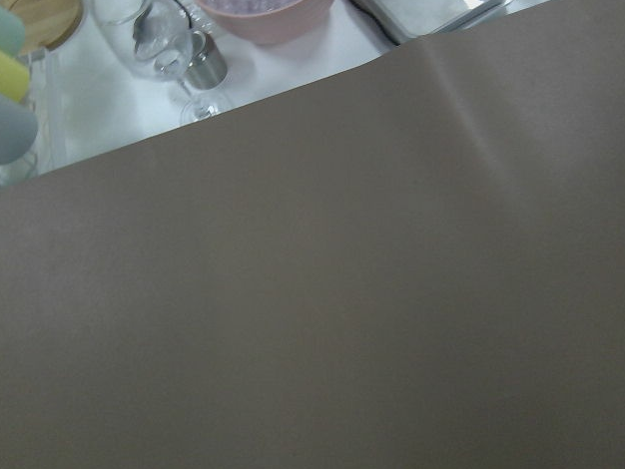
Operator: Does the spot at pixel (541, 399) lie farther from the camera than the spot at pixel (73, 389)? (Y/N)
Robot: N
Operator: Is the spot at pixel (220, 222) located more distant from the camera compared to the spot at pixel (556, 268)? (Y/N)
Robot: Y
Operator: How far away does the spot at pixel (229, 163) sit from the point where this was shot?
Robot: Approximately 0.437 metres
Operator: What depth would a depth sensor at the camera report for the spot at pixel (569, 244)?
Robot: Approximately 0.365 metres
